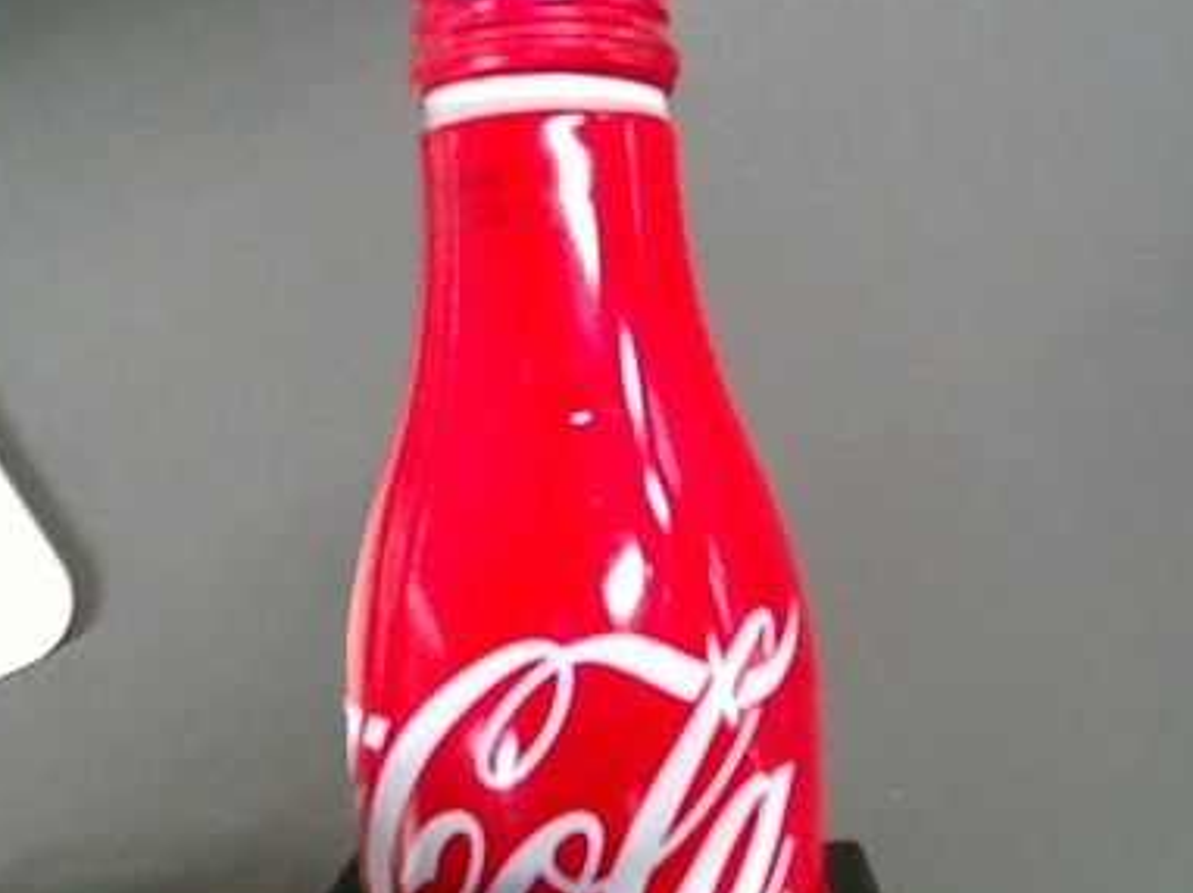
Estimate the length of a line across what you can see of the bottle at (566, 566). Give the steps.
Real size ≈ 4.3 cm
Endpoints: (358, 573), (792, 560)
Size in pixels = √((792 - 358)² + (573 - 560)²) = 434 px
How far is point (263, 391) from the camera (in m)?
0.53
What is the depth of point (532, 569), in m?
0.11
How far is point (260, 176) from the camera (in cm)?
50.3
